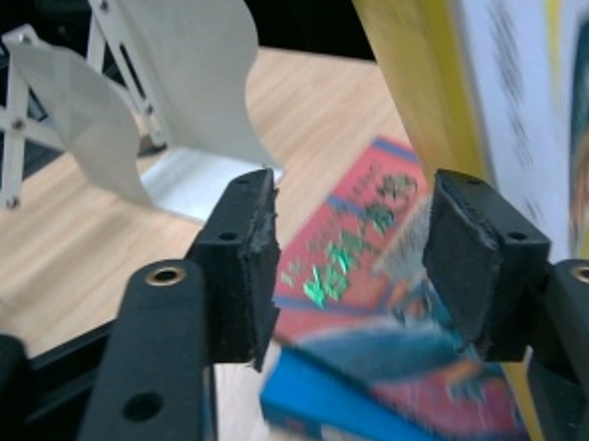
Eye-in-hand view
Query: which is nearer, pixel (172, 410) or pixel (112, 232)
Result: pixel (172, 410)
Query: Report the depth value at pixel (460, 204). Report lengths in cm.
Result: 9.5
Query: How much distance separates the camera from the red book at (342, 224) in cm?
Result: 27.3
